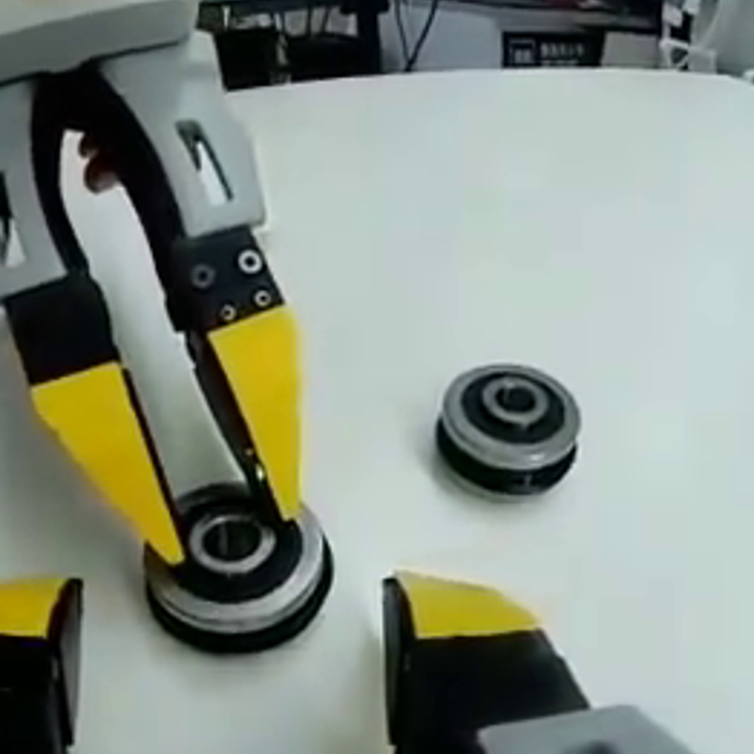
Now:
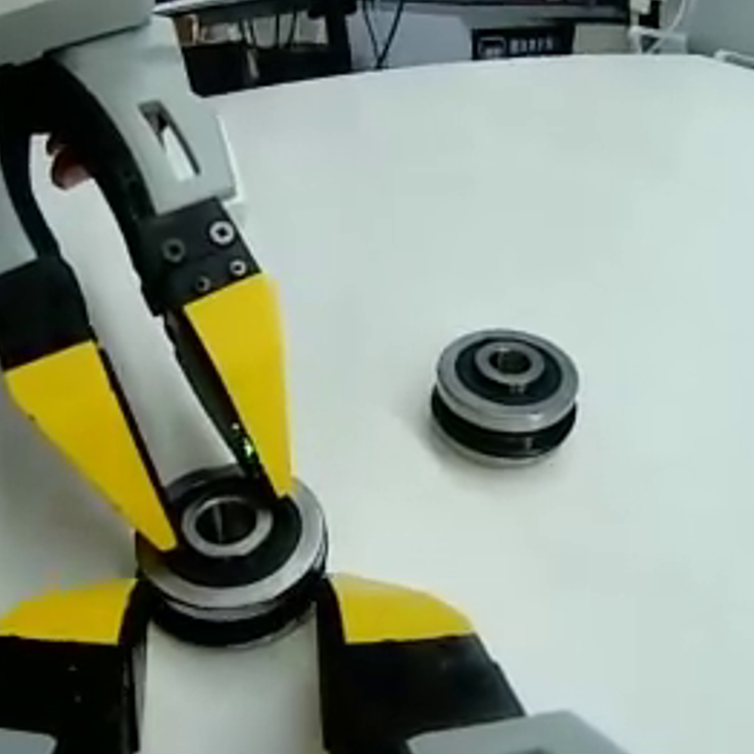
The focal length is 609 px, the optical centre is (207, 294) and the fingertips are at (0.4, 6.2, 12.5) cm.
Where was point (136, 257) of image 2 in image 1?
[163, 274]
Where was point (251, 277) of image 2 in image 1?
[275, 309]
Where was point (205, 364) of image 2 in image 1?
[224, 390]
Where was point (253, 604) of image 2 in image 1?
[252, 618]
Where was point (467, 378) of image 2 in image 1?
[472, 413]
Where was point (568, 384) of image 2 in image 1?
[570, 424]
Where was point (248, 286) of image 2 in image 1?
[272, 317]
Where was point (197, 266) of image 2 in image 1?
[223, 293]
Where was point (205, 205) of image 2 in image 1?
[235, 232]
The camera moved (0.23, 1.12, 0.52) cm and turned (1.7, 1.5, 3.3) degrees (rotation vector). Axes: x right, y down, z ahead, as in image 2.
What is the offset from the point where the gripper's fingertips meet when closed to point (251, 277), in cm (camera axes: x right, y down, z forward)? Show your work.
In image 1: (275, 309)
Lens distortion: small
With the camera's turn undone = (275, 309) rotated by (-1.7, -1.5, -3.3) degrees = (260, 324)
Disparity in y = 324 - 277 = 47 px
Pixels from centre = 324 - 294 = 30 px
Depth = (focal length * move down - pixels from centre * move ahead) / disparity = (609 * 1.12 - 30 * 0.52) / 47 = (682.08 - 15.6) / 47 = 666.48 / 47 = 14.2 cm
Right of the camera = (x - centre x) * depth / focal length = (251 - 207) * 14.2 / 609 = 1.0 cm
Down from the camera = (y - centre y) * depth / focal length = (277 - 294) * 14.2 / 609 = -0.4 cm
From the fingertips = (right, down, depth) - fingertips = (1.0, -0.4, 14.2) - (0.4, 6.2, 12.5) = (0.6, -6.6, 1.7) cm
Would closing now pinch that exact spot? no
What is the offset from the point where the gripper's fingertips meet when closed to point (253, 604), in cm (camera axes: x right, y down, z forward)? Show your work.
In image 1: (252, 618)
Lens distortion: too large to triangulate
Depth by eye ≈ 10.7 cm
Right of the camera ≈ 0.9 cm
Down from the camera ≈ 6.0 cm
From the fingertips = (right, down, depth) - fingertips = (0.9, 6.0, 10.7) - (0.4, 6.2, 12.5) = (0.5, -0.2, -1.8) cm
Would closing now pinch that exact spot? yes
